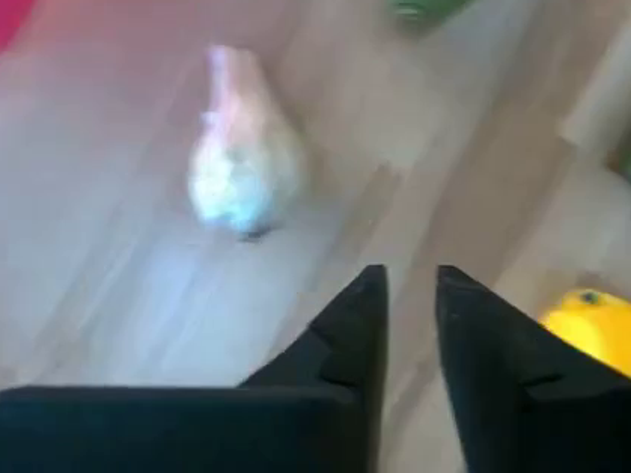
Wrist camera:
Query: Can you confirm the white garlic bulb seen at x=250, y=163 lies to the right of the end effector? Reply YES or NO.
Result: NO
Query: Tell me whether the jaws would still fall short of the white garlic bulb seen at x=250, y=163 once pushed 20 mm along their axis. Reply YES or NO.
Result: YES
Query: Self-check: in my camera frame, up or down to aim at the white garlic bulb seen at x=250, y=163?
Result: up
